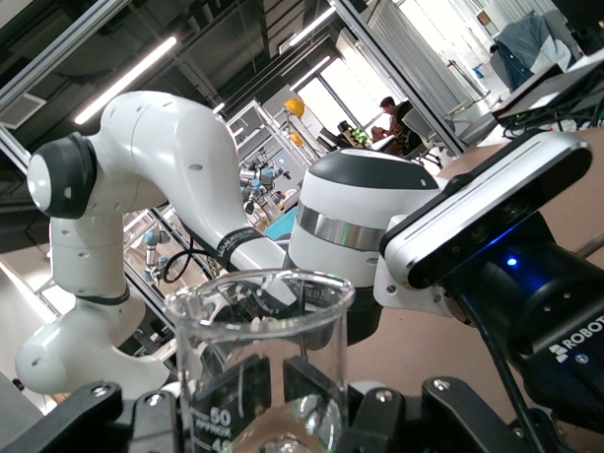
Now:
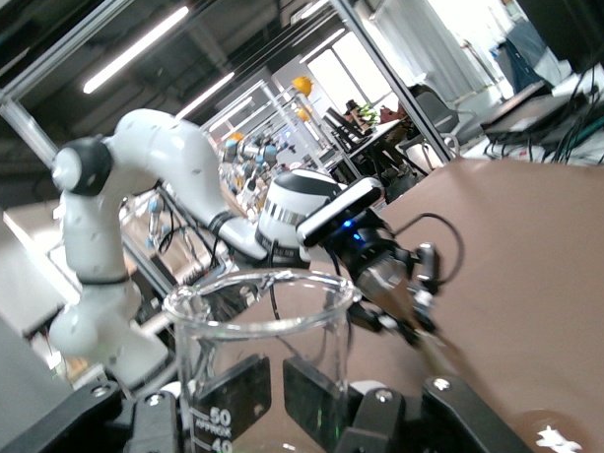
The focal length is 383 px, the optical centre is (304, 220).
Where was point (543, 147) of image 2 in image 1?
[573, 118]
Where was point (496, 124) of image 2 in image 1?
[510, 109]
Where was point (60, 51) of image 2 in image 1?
[43, 64]
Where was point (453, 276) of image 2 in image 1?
hidden
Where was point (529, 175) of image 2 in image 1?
hidden
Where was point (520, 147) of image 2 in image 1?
[546, 123]
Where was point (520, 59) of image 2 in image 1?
[514, 60]
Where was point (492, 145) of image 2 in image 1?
[510, 128]
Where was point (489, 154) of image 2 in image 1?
[509, 136]
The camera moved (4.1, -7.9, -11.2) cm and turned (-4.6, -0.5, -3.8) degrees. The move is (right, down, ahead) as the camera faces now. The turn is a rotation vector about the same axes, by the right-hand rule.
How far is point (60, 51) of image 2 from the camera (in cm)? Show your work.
Match in image 1: (43, 64)
Lens distortion: small
Without the rotation = (43, 64) rotated by (4.6, 0.5, 3.8) degrees = (50, 10)
Shift in y = 10 - 51 = -41 px
Pixels from centre = 10 - 220 = -210 px
Depth = (focal length × move down - pixels from centre × move ahead) / shift = (383 × (-7.9) - (-210) × (-11.2)) / (-41) = (-3025.7 - 2352) / (-41) = -5377.7 / (-41) = 131.2 cm
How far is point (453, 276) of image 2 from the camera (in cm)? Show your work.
Match in image 1: hidden, so can't triangulate
Depth by eye ≈ 72.8 cm
